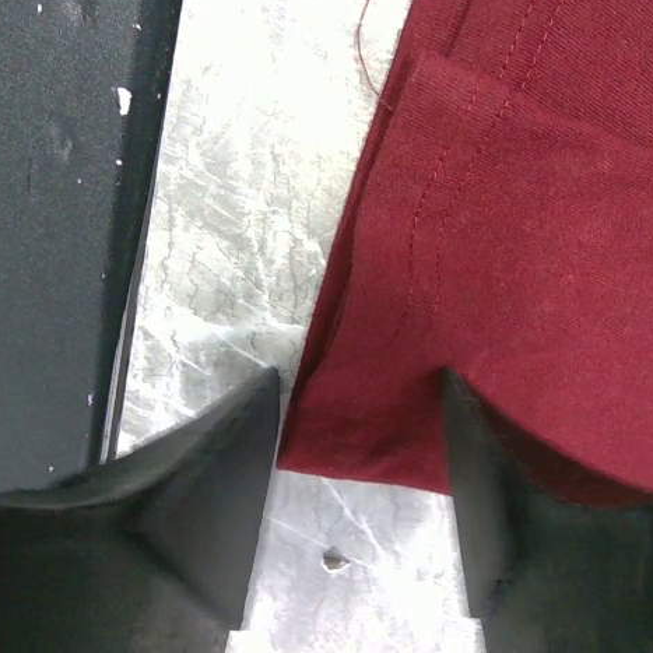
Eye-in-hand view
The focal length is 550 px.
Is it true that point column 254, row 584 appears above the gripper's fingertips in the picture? No.
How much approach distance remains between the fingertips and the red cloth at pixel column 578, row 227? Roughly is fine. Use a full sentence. Along where the gripper points, the separation between its tips and the red cloth at pixel column 578, row 227 is 1 in.
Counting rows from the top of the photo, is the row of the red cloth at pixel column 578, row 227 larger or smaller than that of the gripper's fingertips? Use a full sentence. The row number is smaller for the red cloth at pixel column 578, row 227.
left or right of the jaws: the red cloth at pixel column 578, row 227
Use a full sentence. The lateral correction needed for the red cloth at pixel column 578, row 227 is to the right.
